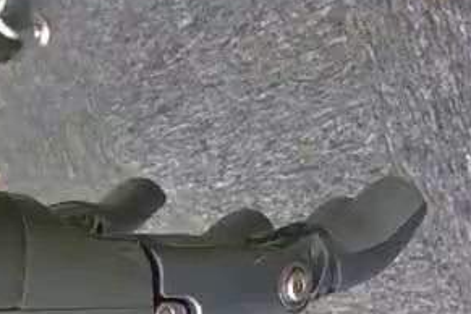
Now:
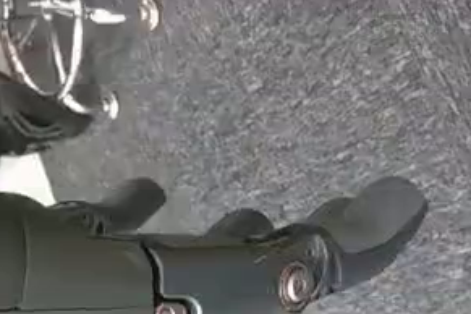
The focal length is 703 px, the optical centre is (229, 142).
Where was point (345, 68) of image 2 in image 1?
[273, 10]
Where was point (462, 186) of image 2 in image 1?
[373, 130]
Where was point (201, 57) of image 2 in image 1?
out of view
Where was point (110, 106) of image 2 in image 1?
[41, 32]
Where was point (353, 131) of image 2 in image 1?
[277, 72]
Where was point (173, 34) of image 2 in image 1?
out of view
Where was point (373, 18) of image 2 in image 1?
out of view
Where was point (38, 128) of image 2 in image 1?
out of view
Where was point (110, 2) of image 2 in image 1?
out of view
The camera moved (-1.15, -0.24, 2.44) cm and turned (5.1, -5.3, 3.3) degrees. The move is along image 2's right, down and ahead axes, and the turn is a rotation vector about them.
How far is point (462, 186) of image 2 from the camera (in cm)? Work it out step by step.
Match in image 1: (373, 130)
Lens distortion: small
Corrected for the turn = (373, 130) rotated by (-5.1, 5.3, -3.3) degrees = (443, 183)
Parallax in x = 443 - 462 = -19 px
Pixels from centre = 443 - 229 = 214 px
Depth = (focal length * move right - pixels from centre * move ahead) / parallax = (703 * (-1.15) - 214 * 2.44) / (-19) = (-808.45 - 522.16) / (-19) = -1330.61 / (-19) = 70.0 cm
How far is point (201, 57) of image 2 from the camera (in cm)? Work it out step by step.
Match in image 1: out of view, so can't triangulate
Depth by eye ≈ 95.3 cm
